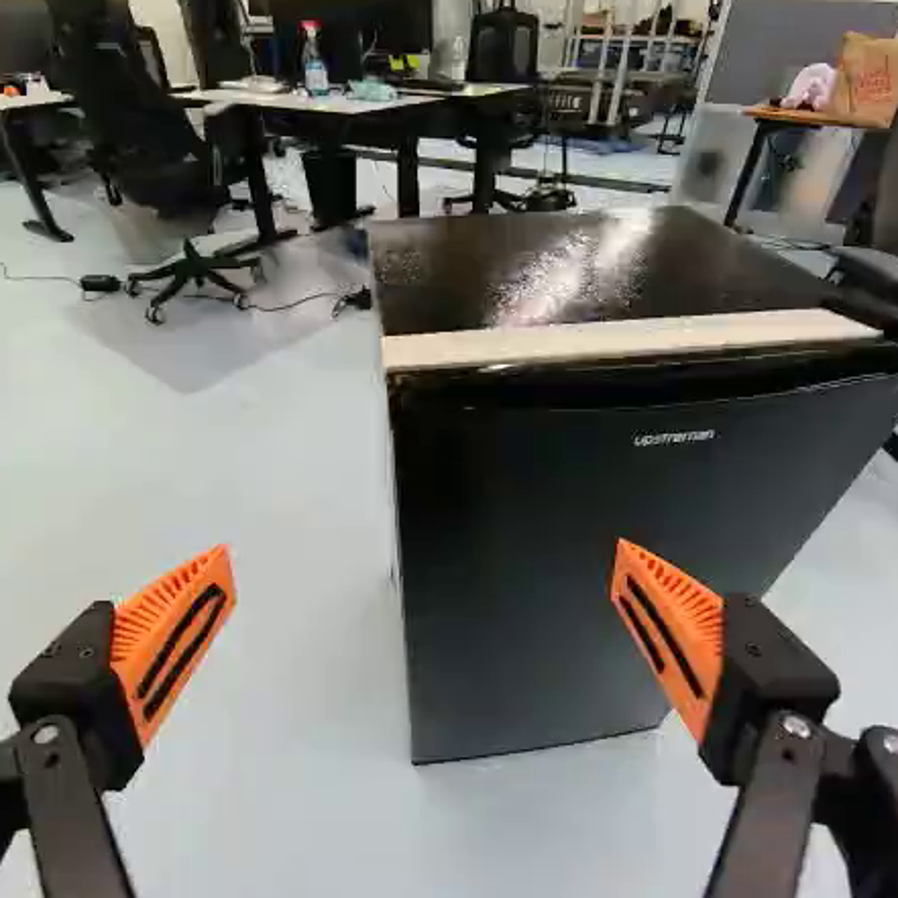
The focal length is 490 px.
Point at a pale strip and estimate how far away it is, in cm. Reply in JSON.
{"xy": [628, 339], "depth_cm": 39.7}
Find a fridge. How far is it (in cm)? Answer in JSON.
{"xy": [565, 534], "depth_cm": 46.7}
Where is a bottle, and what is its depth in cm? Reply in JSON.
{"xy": [316, 64], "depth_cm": 185.3}
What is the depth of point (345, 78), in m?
1.96
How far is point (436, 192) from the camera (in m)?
3.70
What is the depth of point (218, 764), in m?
0.84
